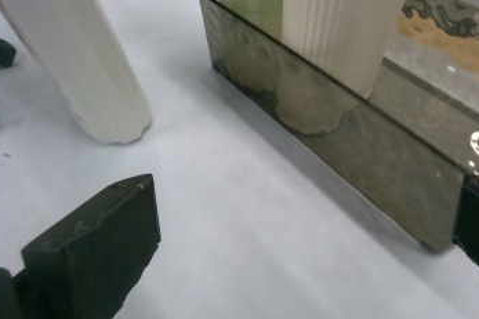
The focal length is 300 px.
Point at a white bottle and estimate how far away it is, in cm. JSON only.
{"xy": [62, 28], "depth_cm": 16.7}
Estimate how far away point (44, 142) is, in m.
0.240
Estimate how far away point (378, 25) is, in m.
0.196
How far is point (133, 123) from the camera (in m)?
0.231
